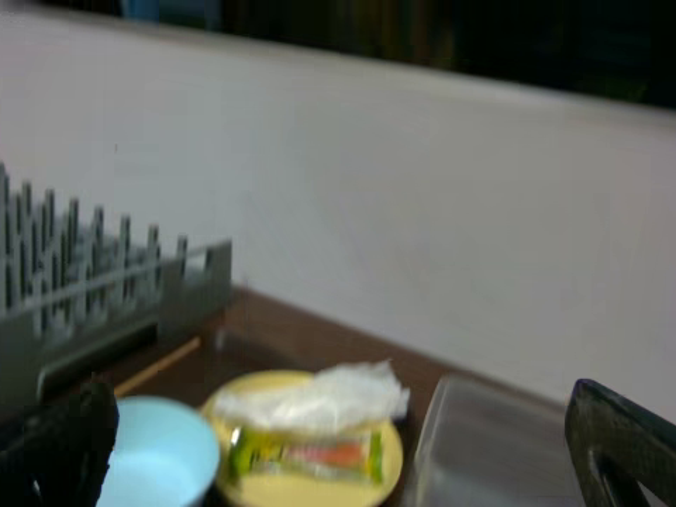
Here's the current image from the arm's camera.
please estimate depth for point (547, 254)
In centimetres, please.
around 56.8 cm
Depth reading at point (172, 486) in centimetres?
around 35.0 cm
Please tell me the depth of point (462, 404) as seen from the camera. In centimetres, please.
around 40.3 cm
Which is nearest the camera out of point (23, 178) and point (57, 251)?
point (57, 251)
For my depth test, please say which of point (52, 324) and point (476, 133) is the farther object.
point (476, 133)
